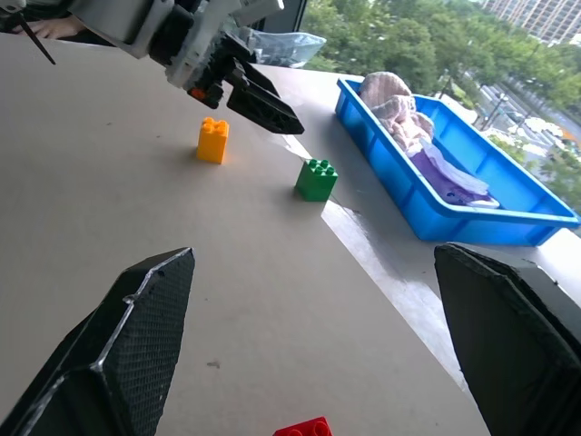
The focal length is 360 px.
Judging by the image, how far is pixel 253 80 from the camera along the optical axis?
34.8 cm

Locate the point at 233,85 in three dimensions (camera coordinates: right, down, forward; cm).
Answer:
(-4.5, -11.8, 31.8)

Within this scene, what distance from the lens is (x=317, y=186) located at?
16.20 inches

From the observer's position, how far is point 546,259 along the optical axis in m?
0.502

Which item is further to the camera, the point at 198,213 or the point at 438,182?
the point at 438,182

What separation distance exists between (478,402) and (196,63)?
30.0 centimetres

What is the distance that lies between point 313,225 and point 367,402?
0.187 m

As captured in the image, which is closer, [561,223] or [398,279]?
[398,279]

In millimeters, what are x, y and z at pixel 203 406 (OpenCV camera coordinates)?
(-49, 114, 215)

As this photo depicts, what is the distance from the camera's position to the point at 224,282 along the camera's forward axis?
0.956 feet

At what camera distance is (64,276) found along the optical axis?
252mm

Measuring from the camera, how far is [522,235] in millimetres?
485

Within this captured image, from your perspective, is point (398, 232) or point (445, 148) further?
point (445, 148)

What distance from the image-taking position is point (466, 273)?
8.3 centimetres

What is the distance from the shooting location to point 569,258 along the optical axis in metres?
0.526

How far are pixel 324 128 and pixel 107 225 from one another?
395 millimetres

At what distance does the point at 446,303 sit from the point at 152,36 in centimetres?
29.3
